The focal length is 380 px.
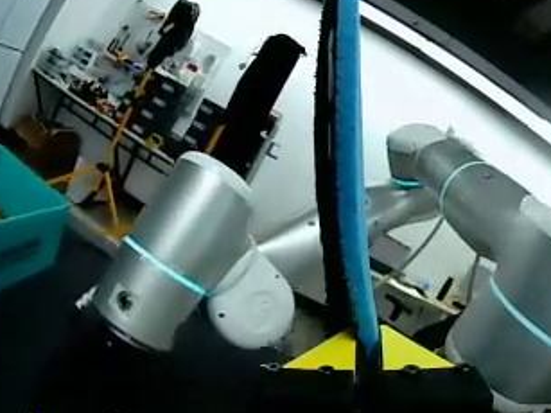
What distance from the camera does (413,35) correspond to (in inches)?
105.52

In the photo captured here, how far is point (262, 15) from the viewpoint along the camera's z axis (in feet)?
10.33

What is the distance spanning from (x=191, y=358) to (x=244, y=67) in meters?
2.87

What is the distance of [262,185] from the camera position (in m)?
3.23

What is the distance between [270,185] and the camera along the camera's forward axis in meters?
3.23

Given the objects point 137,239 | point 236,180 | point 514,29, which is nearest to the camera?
point 137,239

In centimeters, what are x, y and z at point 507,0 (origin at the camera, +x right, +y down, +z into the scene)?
(190.1, -179.9, 246.3)

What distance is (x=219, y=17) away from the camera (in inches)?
125.18

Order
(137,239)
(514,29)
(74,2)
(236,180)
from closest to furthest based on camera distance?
1. (137,239)
2. (236,180)
3. (514,29)
4. (74,2)

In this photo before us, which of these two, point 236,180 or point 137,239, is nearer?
point 137,239

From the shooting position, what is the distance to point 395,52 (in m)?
3.07

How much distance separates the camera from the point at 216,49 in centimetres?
318.6

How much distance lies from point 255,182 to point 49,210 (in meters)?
2.60

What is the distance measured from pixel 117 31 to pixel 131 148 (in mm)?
1186

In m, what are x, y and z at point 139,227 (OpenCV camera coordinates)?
(-0.133, 0.021, 0.350)

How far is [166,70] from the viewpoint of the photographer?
2.92 metres

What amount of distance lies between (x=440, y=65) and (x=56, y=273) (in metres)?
3.30

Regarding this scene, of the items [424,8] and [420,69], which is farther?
[420,69]

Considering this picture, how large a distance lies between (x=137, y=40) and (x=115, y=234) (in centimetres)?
182.9

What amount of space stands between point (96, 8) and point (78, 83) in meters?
0.83

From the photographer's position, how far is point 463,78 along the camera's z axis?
283.7 cm

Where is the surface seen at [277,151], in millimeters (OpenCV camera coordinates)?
(10, -458, 3194)
